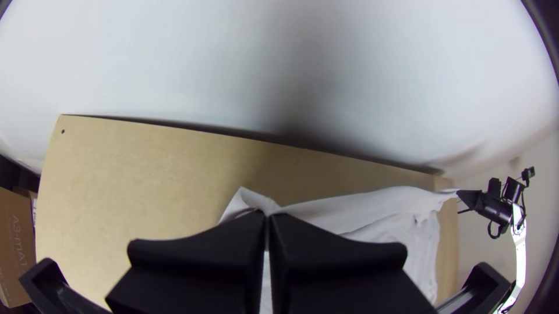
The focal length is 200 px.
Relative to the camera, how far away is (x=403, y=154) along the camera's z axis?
1.344ft

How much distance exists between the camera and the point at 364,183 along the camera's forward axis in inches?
13.22

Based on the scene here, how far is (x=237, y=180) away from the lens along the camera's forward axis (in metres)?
0.249

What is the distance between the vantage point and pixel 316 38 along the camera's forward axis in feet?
0.467

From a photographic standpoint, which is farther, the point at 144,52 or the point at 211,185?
the point at 211,185

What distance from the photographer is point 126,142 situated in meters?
0.206

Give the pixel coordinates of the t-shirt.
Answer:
(373, 210)

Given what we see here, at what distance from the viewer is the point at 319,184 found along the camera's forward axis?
0.295 metres

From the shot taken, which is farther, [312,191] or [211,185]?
[312,191]

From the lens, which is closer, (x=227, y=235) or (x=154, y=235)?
(x=227, y=235)

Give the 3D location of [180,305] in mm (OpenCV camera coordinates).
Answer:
(-17, 29, 29)

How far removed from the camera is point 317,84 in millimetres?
199

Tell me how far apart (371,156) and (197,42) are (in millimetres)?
405

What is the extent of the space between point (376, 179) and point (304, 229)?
0.352m

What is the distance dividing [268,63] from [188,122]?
138 mm

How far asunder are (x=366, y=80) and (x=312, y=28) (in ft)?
0.307

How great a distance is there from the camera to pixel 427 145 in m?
0.363

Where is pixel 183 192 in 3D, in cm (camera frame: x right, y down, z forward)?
(-9.7, 3.8, 21.9)
